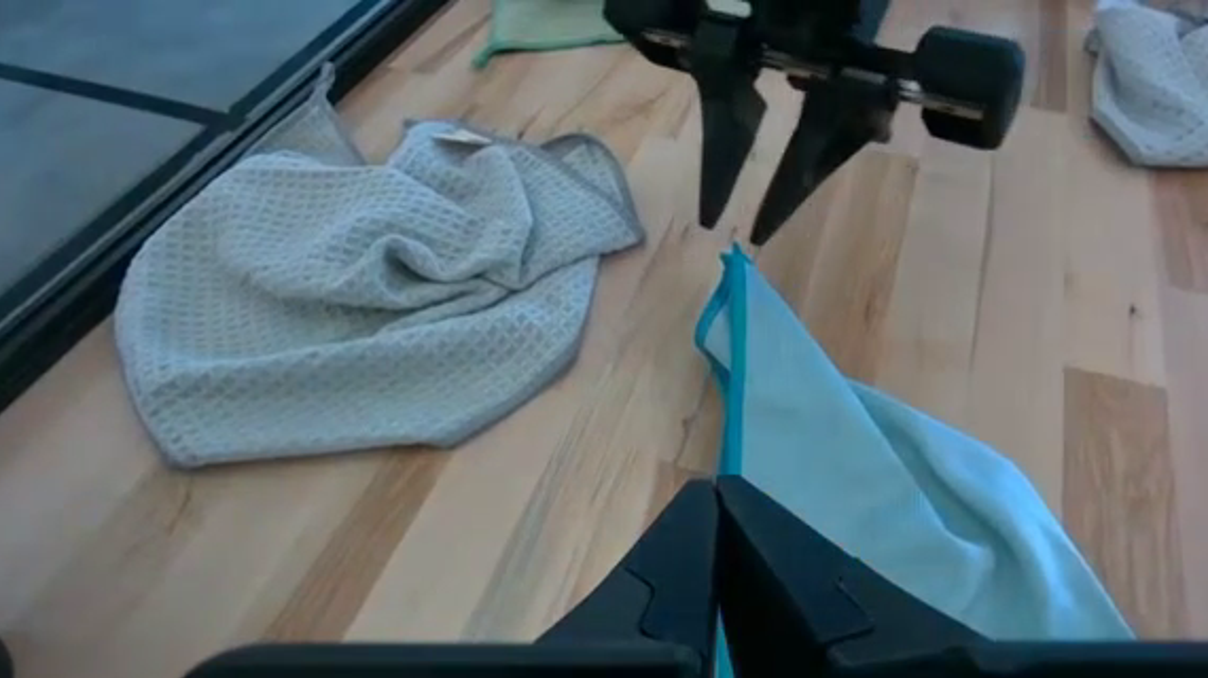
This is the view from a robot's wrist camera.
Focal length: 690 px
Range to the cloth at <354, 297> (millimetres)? Maybe 339 millimetres.
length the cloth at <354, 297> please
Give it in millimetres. close to 249 millimetres
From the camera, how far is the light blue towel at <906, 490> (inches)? I'd say 11 inches.
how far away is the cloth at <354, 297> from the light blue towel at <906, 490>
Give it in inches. They're about 11 inches apart.
